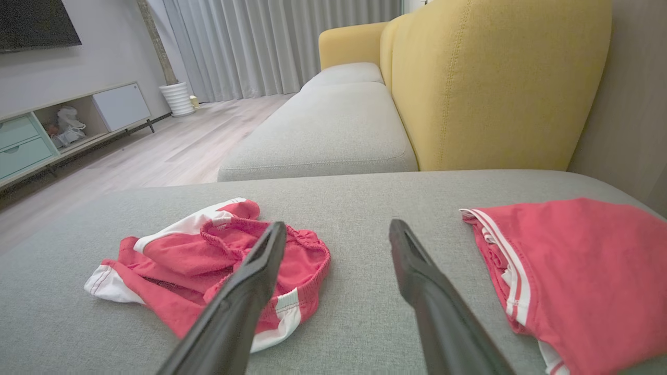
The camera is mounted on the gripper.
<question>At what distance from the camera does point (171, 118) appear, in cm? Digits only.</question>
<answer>317.3</answer>
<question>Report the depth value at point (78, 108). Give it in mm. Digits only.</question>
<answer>2071</answer>
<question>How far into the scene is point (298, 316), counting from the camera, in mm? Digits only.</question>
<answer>225</answer>
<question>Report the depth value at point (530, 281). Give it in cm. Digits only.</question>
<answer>21.8</answer>
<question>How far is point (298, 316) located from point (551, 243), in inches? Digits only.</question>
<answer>10.0</answer>
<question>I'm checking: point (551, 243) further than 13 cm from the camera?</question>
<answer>Yes.</answer>
